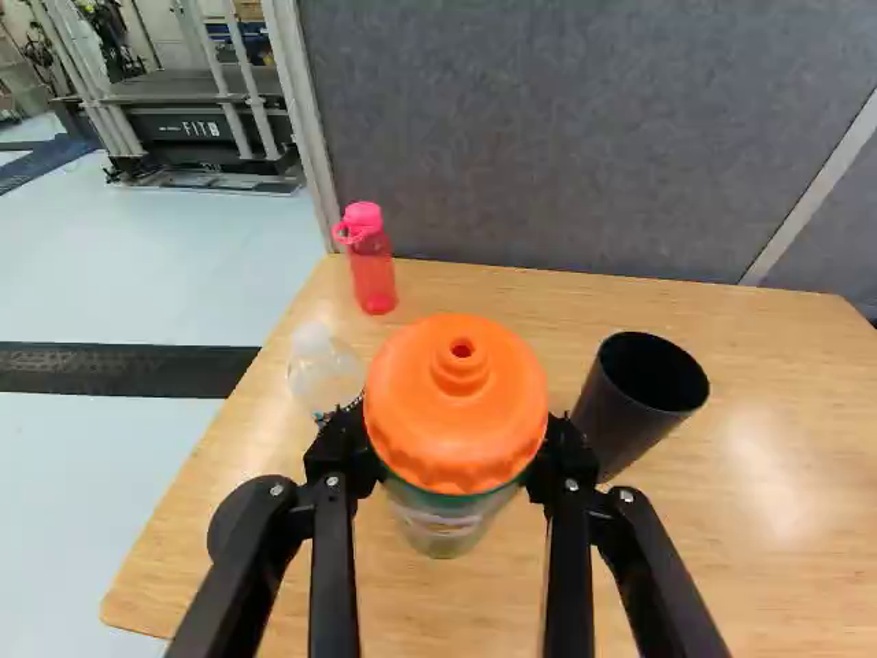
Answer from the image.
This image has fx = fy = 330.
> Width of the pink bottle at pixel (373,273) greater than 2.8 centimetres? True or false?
true
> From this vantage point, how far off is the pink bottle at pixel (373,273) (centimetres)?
50 centimetres
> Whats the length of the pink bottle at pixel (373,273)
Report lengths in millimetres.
174 millimetres
